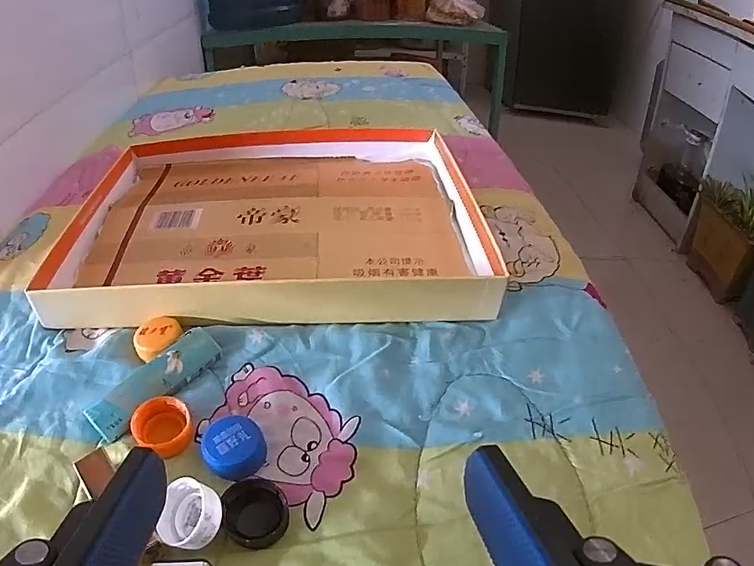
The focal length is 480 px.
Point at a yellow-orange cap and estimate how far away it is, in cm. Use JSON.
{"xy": [158, 337], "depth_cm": 26.6}
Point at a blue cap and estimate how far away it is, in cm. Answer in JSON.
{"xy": [234, 447], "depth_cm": 21.1}
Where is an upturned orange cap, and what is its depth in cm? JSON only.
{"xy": [162, 425], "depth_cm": 23.1}
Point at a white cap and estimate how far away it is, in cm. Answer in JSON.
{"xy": [190, 512], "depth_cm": 18.8}
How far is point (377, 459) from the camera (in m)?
0.22
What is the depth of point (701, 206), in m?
1.04
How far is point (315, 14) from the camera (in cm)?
111.0
